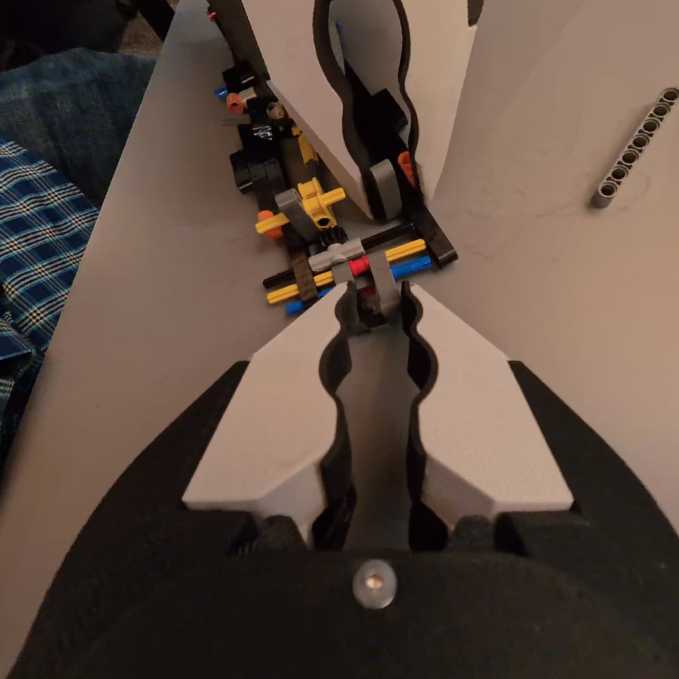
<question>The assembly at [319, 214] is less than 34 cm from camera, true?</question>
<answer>Yes</answer>
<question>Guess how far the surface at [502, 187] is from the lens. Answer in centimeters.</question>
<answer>About 15.4 cm</answer>
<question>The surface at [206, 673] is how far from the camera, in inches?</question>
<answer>About 1.8 in</answer>
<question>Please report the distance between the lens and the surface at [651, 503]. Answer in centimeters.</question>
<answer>About 5.9 cm</answer>
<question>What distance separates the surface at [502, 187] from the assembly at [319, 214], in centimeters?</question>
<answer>About 8.0 cm</answer>
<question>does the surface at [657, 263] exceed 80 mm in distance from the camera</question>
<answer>Yes</answer>
